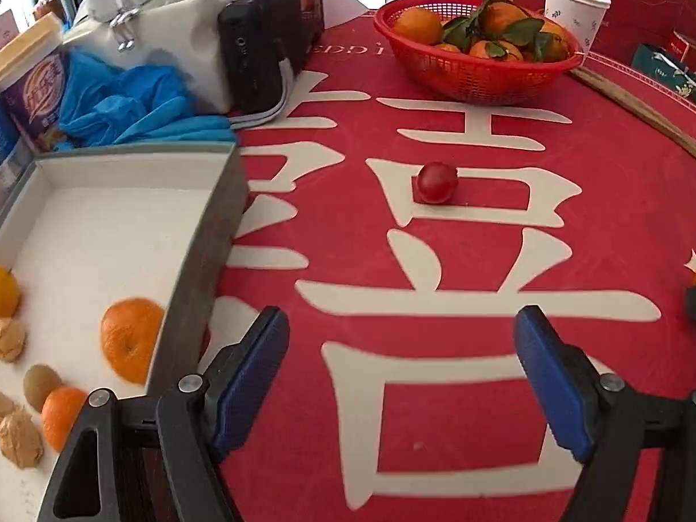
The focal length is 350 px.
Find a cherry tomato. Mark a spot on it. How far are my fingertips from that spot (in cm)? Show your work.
Where the fingertips would meet: at (399, 311), depth ≈ 13.1 cm
Cherry tomato: at (436, 181), depth ≈ 17.6 cm
Ahead = object depth − fingertip depth = 17.6 − 13.1 = 4.5 cm
Right of the fingertips ≈ 1.8 cm
Down from the fingertips ≈ -5.4 cm
Straight-line distance = √(ahead² + right² + down²) = √(4.5² + 1.8² + (-5.4)²) = 7.3 cm
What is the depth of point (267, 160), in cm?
20.5
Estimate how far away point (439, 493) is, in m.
0.100
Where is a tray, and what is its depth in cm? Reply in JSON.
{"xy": [153, 217], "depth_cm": 16.9}
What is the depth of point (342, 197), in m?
0.187
